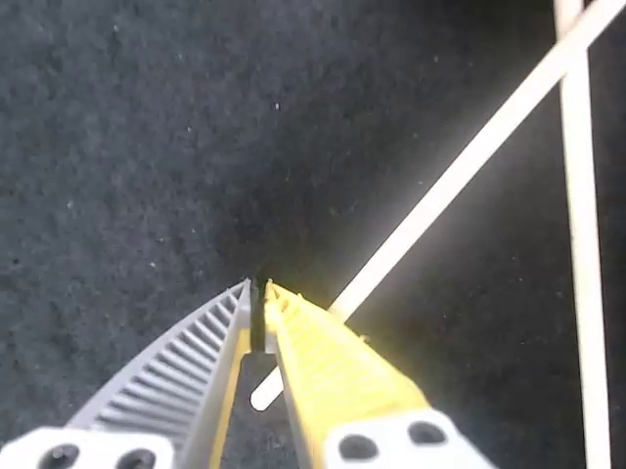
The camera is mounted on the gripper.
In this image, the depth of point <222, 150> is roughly 115mm.
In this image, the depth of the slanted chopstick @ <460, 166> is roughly 115mm.
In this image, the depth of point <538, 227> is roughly 117mm.
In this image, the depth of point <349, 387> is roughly 88mm.
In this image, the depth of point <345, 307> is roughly 122mm.
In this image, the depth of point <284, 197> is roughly 117mm.
